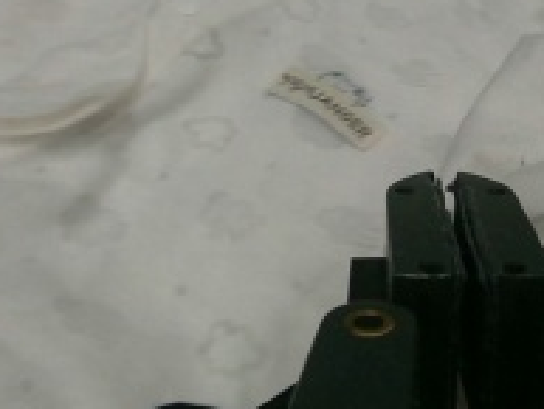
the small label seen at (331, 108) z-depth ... 7.7 in
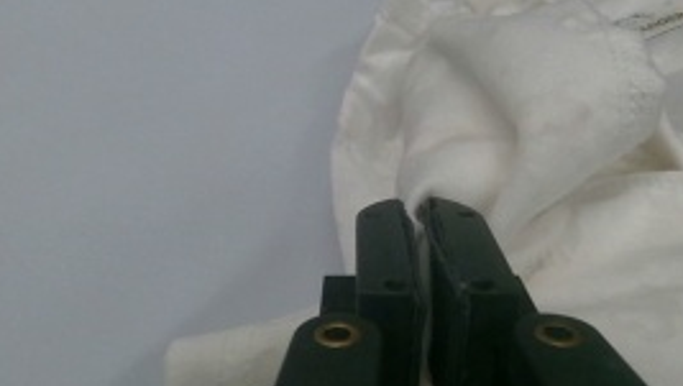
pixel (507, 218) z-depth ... 5.2 in
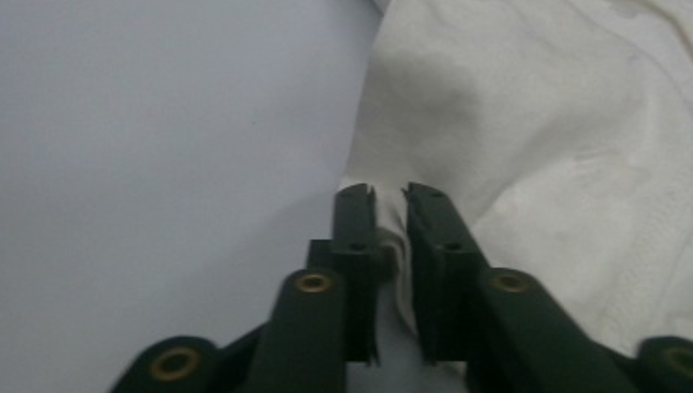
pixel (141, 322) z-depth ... 3.9 in
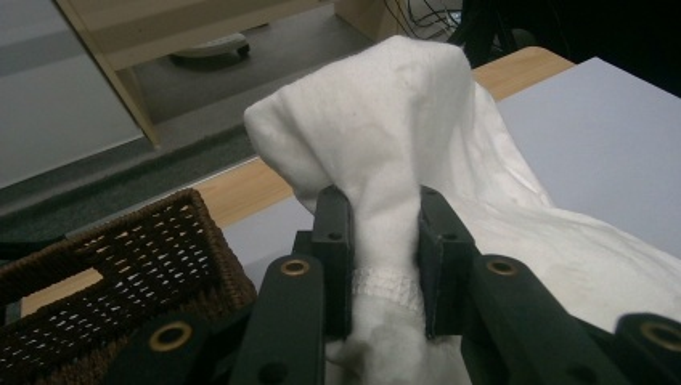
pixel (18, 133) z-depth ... 42.8 in
